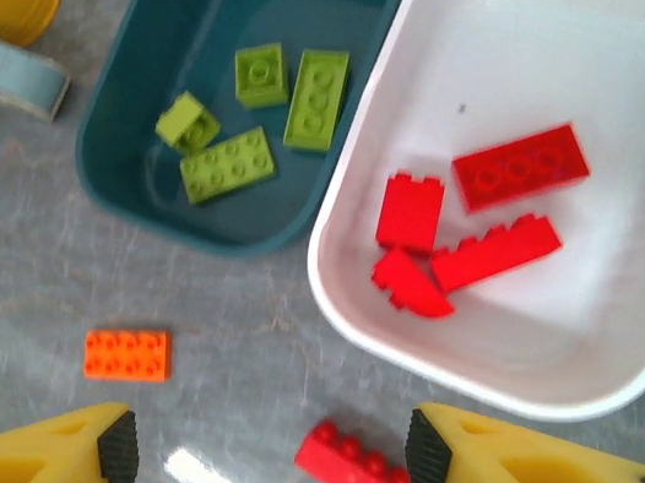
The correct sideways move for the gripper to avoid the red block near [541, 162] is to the left.
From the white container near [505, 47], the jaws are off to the left as seen in the photo.
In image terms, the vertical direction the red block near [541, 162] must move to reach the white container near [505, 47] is up.
